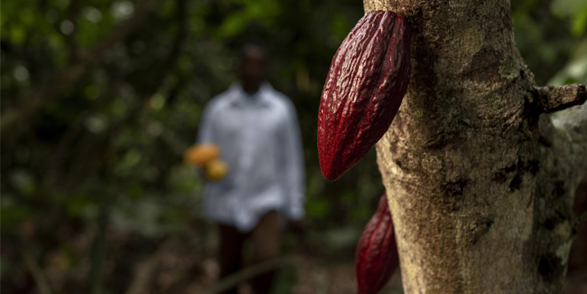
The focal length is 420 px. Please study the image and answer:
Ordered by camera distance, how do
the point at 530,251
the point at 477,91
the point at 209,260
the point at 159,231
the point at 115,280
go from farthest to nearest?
the point at 209,260, the point at 115,280, the point at 159,231, the point at 530,251, the point at 477,91

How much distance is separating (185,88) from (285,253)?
132 centimetres

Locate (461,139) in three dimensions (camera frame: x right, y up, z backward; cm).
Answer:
(12, 1, -31)

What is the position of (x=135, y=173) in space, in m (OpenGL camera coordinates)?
(-1.34, -0.22, -3.58)

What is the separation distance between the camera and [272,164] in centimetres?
215

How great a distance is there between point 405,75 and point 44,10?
2.32m

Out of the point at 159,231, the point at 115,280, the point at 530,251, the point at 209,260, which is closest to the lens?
the point at 530,251

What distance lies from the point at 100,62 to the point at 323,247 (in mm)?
1984

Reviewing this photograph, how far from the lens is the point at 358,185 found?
3.23 m

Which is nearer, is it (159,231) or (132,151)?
(159,231)

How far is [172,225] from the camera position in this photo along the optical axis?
2.26m

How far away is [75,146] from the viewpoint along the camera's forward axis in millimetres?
2912

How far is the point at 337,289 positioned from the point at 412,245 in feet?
8.40

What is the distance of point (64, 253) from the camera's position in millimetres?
2730

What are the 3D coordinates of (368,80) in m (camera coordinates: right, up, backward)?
(0.05, 0.05, -0.29)

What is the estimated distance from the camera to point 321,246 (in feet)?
10.4

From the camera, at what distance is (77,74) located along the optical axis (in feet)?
6.16

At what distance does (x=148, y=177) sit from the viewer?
3.62 meters

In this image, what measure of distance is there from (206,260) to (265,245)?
1.15 meters

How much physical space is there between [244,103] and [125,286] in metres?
1.36

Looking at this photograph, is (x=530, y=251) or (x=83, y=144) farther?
(x=83, y=144)

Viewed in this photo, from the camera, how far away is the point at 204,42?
3.17 m

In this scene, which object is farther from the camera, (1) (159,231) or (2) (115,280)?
(2) (115,280)
